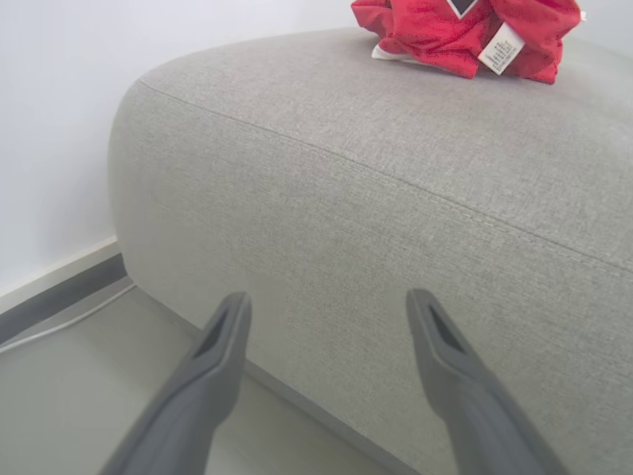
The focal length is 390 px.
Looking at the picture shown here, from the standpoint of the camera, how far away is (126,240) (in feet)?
1.351

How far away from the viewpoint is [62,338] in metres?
0.519

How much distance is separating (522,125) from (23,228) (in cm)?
56.0

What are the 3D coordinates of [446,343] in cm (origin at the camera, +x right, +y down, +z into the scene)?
(2.9, 2.3, 8.2)

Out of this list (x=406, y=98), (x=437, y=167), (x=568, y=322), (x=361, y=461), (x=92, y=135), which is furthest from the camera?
(x=92, y=135)

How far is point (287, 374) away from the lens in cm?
34.2

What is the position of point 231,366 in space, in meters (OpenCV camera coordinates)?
(-0.018, 0.028, 0.085)

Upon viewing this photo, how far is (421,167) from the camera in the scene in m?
0.250

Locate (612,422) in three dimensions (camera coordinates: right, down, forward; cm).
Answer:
(16.7, 10.3, 19.7)

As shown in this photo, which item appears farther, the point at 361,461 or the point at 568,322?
the point at 361,461

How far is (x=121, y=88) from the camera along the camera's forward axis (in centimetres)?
52.5

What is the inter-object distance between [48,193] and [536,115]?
547mm

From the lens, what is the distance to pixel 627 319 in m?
0.188

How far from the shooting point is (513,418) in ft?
0.207

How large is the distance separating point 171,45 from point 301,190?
408 millimetres

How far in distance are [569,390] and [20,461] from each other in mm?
500

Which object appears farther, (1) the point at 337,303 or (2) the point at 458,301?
(1) the point at 337,303

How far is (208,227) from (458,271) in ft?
0.664

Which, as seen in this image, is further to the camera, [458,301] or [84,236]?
[84,236]

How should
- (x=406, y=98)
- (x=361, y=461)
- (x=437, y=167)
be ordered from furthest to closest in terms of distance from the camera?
(x=361, y=461), (x=406, y=98), (x=437, y=167)

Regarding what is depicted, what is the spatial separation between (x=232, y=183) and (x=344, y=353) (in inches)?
6.05

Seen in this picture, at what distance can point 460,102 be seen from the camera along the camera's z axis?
307 millimetres

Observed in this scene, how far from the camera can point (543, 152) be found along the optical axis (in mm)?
254
